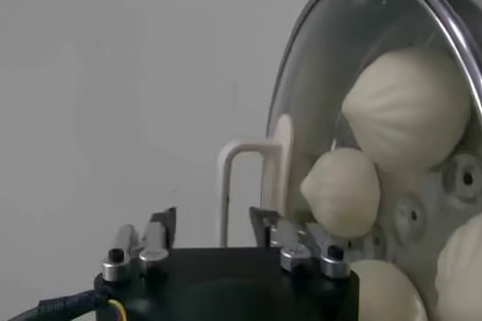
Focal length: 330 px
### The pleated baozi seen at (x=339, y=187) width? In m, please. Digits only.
0.06

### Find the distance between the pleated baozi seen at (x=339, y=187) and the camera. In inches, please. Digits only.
11

